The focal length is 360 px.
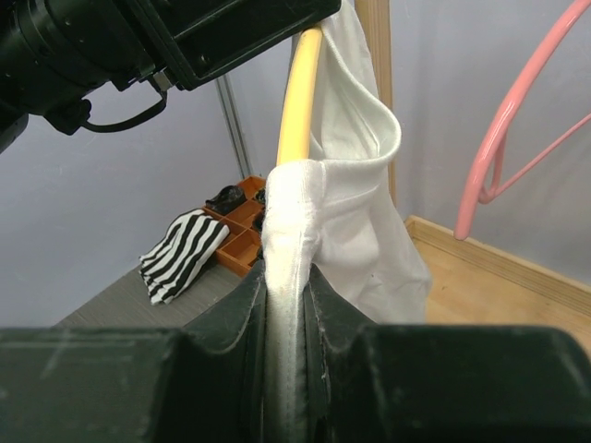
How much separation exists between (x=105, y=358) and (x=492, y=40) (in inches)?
25.36

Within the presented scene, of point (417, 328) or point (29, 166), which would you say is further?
point (29, 166)

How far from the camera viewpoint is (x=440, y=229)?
2.315 ft

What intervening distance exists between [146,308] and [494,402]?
2.584ft

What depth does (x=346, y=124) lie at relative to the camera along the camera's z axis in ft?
0.636

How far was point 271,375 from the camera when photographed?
10.4cm

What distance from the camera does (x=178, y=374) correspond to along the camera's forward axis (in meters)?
0.039

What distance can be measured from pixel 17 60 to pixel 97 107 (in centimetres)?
60.7

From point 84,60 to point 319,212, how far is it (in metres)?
0.164

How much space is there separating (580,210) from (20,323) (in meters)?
1.066

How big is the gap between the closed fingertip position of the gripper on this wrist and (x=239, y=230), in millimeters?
685

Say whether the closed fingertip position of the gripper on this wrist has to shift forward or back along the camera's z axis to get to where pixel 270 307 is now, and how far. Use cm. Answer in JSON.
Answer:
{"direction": "back", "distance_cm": 3.8}

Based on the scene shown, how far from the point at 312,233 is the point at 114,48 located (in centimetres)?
15.7

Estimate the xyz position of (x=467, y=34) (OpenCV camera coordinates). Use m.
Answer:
(0.265, -0.286, 0.538)

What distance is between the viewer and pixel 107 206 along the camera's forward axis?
0.813m

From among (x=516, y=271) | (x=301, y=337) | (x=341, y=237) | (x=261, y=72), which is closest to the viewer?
(x=301, y=337)

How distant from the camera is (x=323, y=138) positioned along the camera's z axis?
18.4 cm

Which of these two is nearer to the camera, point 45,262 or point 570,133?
point 570,133

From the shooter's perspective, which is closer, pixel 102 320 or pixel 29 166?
pixel 29 166

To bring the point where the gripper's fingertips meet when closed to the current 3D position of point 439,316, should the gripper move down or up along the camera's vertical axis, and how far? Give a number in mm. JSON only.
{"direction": "down", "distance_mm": 134}

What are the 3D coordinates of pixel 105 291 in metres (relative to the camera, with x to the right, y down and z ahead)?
(-0.410, 0.146, 0.800)

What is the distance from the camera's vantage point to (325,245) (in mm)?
141

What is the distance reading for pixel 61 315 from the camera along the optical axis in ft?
2.640

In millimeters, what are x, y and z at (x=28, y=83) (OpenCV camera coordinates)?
(-153, -83, 210)

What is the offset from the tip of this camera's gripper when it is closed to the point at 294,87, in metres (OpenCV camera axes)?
(0.004, -0.075, 0.000)

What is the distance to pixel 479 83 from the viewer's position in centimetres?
56.4

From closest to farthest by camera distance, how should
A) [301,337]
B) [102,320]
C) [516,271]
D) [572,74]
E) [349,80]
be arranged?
[301,337] < [349,80] < [572,74] < [516,271] < [102,320]
